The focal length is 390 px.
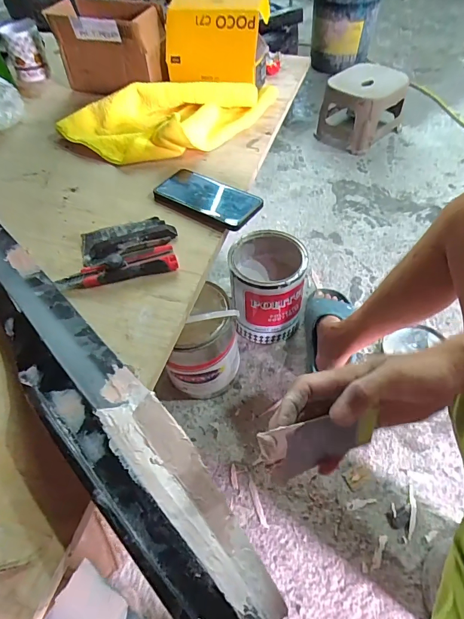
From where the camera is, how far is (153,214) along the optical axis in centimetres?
58.2

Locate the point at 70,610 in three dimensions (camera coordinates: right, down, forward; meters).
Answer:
(-0.097, 0.181, 0.232)

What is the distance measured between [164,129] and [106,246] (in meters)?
0.23

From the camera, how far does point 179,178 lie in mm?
635

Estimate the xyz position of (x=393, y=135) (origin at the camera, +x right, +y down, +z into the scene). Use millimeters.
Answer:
(587, -633, 1409)

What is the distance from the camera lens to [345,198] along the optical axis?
123.3 centimetres

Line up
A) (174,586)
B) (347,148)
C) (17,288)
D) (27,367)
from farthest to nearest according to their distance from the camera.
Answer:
1. (347,148)
2. (17,288)
3. (27,367)
4. (174,586)

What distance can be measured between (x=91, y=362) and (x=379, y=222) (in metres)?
1.00

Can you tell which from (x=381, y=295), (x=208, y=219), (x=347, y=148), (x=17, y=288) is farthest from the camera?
(x=347, y=148)

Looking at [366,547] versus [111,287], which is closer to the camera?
[111,287]

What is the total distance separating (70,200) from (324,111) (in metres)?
1.16

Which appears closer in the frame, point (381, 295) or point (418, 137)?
point (381, 295)

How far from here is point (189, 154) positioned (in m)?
0.68

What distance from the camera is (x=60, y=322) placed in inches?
17.67

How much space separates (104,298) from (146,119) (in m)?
0.47

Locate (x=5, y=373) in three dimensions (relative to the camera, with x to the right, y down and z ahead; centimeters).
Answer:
(-24.5, 7.0, 41.8)

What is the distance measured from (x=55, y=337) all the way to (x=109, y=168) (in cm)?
36.7

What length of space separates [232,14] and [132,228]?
1.640ft

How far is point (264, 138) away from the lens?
71.7cm

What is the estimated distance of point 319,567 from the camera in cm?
64.9

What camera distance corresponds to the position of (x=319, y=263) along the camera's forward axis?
1.06 meters

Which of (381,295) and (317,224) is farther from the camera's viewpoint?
(317,224)

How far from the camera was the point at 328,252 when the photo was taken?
1080mm
